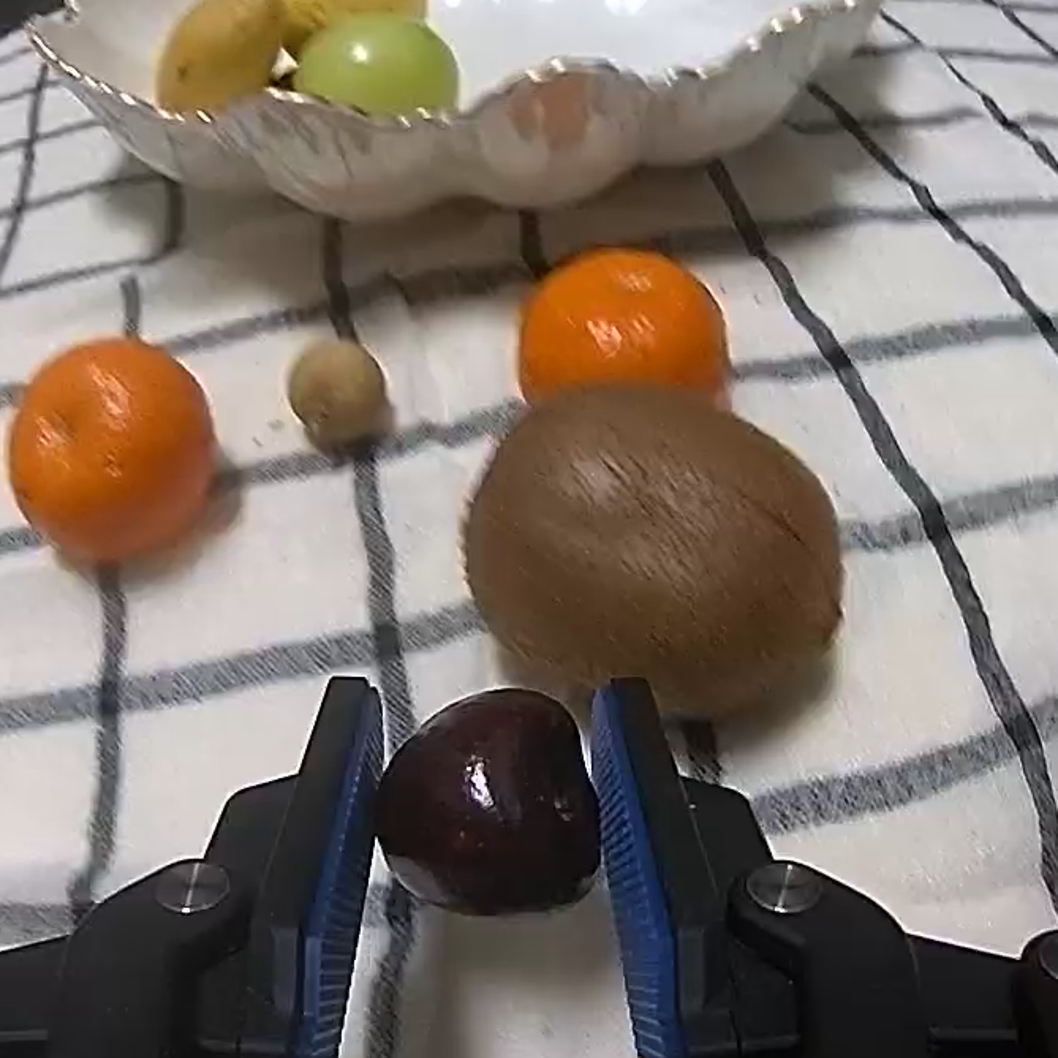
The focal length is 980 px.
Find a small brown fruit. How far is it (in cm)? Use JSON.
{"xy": [334, 388], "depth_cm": 21.3}
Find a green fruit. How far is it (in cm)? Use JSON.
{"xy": [386, 67], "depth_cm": 24.9}
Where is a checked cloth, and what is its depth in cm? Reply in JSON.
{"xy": [1011, 294], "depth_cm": 23.3}
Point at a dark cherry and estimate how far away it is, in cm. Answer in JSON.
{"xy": [483, 808], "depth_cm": 10.1}
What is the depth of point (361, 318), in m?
0.25
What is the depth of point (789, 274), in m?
0.25
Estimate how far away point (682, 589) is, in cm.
14.0
